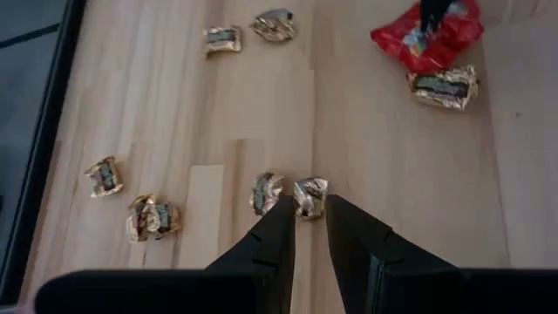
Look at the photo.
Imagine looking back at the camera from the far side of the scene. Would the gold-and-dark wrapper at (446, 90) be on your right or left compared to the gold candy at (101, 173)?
left
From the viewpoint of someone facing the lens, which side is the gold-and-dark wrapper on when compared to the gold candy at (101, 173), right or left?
left
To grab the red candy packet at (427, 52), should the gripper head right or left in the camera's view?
right
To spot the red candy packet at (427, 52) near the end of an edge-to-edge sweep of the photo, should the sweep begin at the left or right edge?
left
